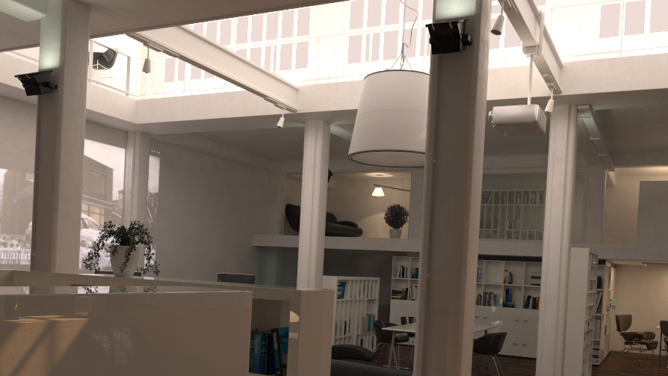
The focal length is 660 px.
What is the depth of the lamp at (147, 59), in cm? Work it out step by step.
Edge pixels: (149, 48), (144, 73)
Real span ~ 34.7 cm
Span in the image = sqrt((149 - 144)**2 + (73 - 48)**2) = 25 px
Distance = focal length * real span / span in the image = 660 * 34.7 / 25 = 916.1 cm
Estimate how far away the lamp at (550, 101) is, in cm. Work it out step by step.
Edge pixels: (553, 90), (546, 112)
Real span ~ 35.8 cm
Span in the image = sqrt((553 - 546)**2 + (112 - 90)**2) = 23 px
Distance = focal length * real span / span in the image = 660 * 35.8 / 23 = 1027.3 cm
